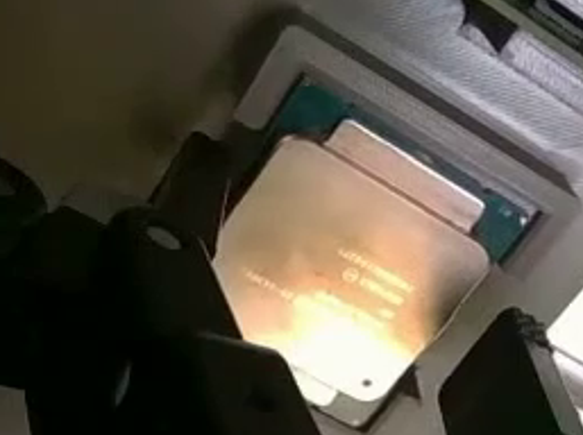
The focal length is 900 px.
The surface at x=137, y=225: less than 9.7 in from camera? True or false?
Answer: True
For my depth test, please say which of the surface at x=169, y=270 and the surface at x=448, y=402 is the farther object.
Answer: The surface at x=448, y=402
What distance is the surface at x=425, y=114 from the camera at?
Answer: About 5.6 in
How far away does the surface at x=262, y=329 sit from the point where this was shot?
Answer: About 6.2 in
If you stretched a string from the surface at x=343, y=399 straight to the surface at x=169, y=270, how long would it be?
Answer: About 2.7 in
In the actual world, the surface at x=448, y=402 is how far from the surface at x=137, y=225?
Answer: About 2.6 in
